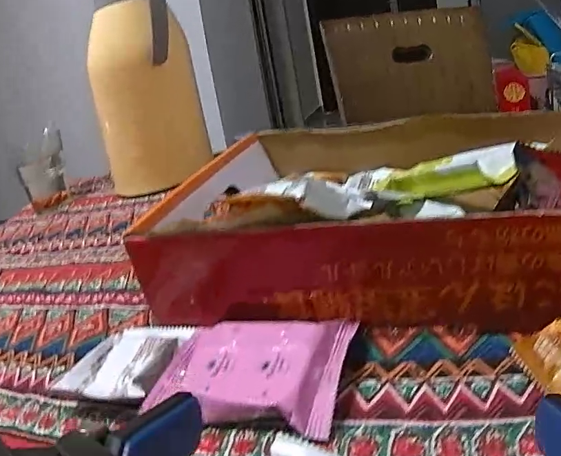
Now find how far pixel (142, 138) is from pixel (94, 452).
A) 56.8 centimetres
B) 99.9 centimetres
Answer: A
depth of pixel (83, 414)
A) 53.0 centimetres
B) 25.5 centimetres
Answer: B
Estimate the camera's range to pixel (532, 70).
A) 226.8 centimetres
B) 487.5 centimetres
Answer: A
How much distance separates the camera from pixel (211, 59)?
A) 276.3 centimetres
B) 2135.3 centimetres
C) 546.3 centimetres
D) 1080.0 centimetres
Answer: A
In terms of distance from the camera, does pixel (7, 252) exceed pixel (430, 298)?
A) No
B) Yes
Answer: B
